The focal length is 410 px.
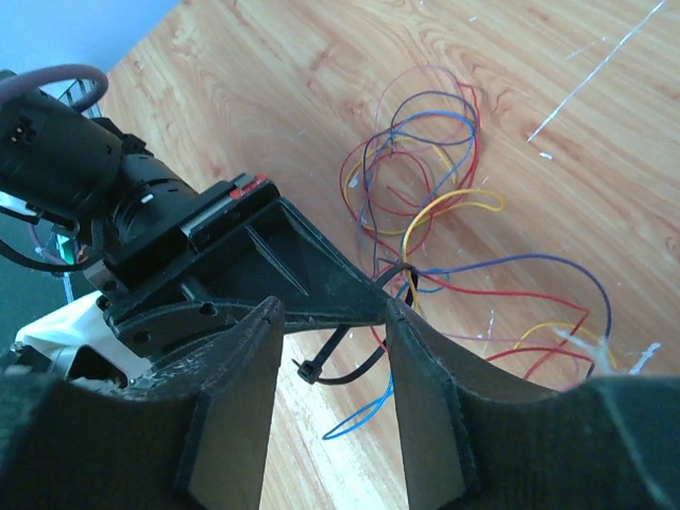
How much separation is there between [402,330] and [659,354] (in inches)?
8.82

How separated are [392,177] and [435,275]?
0.10 m

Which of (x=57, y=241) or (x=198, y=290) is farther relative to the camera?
(x=57, y=241)

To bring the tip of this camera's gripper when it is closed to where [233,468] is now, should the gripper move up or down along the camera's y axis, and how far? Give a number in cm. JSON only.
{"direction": "down", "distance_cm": 2.2}

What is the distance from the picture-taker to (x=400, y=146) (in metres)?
0.38

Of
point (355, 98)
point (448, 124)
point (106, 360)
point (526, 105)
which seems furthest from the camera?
point (355, 98)

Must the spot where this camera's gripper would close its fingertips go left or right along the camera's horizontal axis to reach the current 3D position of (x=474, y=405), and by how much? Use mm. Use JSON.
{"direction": "right", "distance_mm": 26}

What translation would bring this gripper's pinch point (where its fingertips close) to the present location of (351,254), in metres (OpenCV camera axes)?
(0.019, -0.018, 0.211)

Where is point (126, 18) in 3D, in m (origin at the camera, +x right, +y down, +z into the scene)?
(-0.337, -0.375, 0.656)

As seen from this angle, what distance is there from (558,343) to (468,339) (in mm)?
58

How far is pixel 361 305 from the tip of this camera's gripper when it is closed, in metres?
0.03

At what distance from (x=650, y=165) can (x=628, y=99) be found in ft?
0.19

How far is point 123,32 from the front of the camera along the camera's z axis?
0.67m

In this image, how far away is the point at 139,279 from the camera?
19.3 centimetres

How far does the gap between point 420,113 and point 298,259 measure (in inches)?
9.42

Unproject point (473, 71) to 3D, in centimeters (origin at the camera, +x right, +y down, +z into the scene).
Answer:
(12.2, -16.2, 36.8)

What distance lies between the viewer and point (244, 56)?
1.691 feet

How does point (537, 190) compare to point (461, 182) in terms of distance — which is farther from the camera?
point (461, 182)

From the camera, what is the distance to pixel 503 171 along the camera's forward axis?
326mm

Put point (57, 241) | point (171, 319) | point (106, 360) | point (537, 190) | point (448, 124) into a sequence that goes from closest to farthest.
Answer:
point (171, 319) < point (106, 360) < point (537, 190) < point (448, 124) < point (57, 241)

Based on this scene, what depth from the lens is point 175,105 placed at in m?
0.55

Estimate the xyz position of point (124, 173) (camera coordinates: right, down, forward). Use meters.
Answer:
(-0.127, -0.047, 0.246)

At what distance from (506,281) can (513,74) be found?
0.596 feet

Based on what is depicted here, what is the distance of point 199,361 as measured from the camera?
88 mm

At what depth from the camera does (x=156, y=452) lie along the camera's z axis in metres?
0.05

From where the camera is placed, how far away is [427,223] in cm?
33.9

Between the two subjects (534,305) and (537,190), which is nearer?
(534,305)
